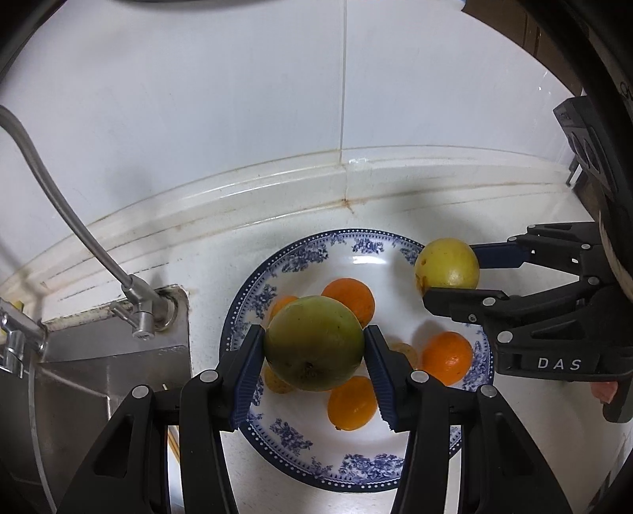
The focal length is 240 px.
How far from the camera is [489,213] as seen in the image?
0.27 m

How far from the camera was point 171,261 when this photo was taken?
22.7 cm

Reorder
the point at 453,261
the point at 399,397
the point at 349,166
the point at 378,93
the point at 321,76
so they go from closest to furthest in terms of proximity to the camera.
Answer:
1. the point at 399,397
2. the point at 453,261
3. the point at 321,76
4. the point at 378,93
5. the point at 349,166

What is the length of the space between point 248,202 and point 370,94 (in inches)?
6.35

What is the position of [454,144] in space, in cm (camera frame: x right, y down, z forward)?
(18.1, -16.0, 24.4)

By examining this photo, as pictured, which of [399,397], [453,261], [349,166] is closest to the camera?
[399,397]

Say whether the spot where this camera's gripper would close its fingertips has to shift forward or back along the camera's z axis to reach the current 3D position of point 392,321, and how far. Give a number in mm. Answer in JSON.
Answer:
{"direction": "forward", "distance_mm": 51}

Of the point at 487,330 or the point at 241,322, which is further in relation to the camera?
the point at 241,322

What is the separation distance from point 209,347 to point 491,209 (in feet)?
1.25

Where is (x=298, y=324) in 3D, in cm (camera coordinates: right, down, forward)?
(-0.6, 2.3, 9.7)

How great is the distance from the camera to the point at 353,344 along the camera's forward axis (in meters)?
0.10

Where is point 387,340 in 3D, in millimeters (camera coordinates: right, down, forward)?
(56, 55, 173)

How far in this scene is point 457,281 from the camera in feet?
0.42

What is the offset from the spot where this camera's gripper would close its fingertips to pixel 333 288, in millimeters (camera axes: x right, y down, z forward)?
(14, -21, 37)

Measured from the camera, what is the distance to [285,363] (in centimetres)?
9.8

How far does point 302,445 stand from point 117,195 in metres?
0.27

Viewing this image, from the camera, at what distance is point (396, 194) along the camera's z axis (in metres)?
0.28

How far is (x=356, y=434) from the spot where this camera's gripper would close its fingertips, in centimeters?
8.2

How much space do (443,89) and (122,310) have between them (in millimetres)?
362

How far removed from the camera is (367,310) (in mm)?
164

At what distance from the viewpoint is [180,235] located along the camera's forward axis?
0.763 feet

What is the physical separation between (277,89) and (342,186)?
123 millimetres

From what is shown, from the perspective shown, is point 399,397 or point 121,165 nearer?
point 399,397

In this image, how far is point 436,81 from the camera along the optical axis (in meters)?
0.17

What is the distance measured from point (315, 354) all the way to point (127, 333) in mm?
223

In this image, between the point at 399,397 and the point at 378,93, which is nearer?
the point at 399,397

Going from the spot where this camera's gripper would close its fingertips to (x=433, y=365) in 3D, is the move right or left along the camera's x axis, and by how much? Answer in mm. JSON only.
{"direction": "right", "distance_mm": 79}
